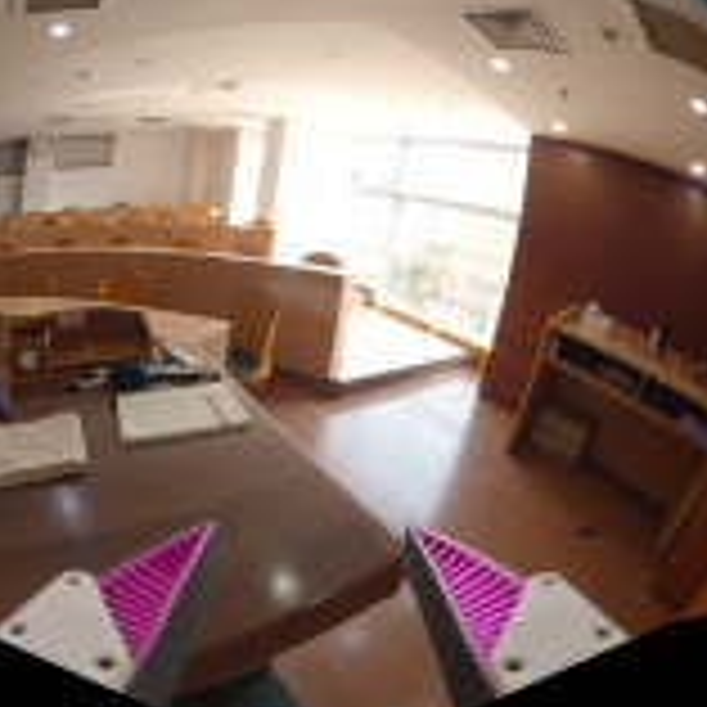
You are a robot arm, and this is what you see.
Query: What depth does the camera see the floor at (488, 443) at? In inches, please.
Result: Estimated at 111.3 inches.
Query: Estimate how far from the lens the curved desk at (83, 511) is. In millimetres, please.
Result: Somewhere near 434 millimetres.
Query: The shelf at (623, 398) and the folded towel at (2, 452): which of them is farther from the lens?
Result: My answer is the shelf.
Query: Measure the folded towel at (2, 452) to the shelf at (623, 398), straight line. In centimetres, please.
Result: Estimated: 284.0 centimetres.
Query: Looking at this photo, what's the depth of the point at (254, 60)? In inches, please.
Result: Approximately 95.5 inches.
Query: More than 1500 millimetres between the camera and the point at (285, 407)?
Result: Yes.
